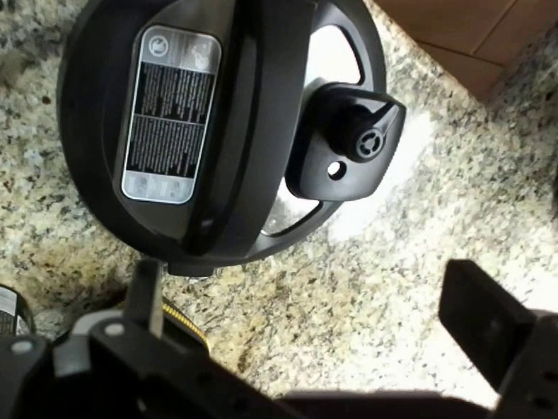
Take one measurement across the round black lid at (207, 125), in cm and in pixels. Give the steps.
Actual span: about 21.0 cm
Edges: (58, 125), (402, 125)
Span in the image = 402 - 58 = 344 px
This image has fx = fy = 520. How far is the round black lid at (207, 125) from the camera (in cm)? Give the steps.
Depth = focal length * actual span / span in the image = 520 * 21.0 / 344 = 31.7 cm
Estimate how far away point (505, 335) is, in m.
0.13
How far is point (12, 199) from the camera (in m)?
0.36
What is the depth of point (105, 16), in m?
0.27
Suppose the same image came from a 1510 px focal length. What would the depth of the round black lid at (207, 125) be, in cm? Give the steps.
Depth = focal length * actual span / span in the image = 1510 * 21.0 / 344 = 92.2 cm
